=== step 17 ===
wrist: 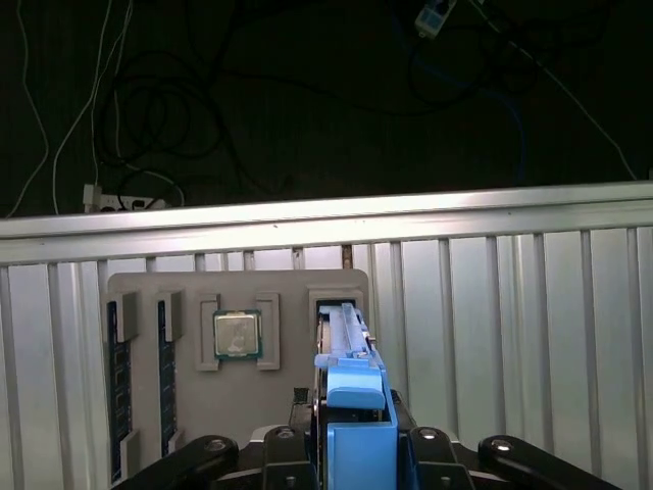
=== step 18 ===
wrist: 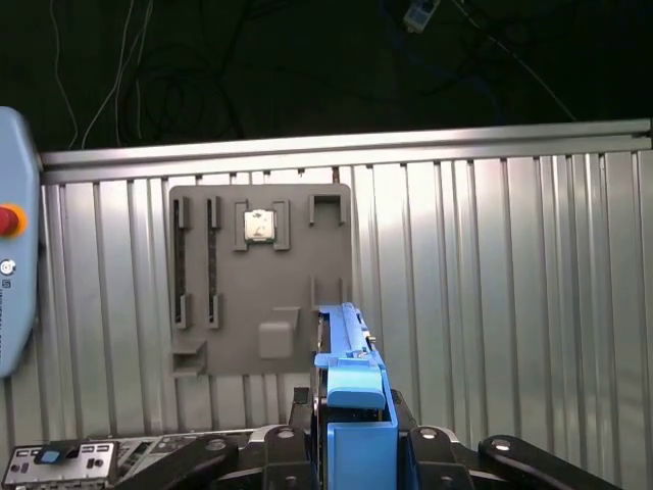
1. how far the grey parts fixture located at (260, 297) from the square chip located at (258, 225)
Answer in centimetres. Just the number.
8.4
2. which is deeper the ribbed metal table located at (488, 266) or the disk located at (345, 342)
ribbed metal table
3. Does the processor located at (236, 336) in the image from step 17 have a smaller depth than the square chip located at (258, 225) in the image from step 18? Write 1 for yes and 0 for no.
1
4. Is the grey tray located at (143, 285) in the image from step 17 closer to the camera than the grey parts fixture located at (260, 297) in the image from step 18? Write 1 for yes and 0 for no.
1
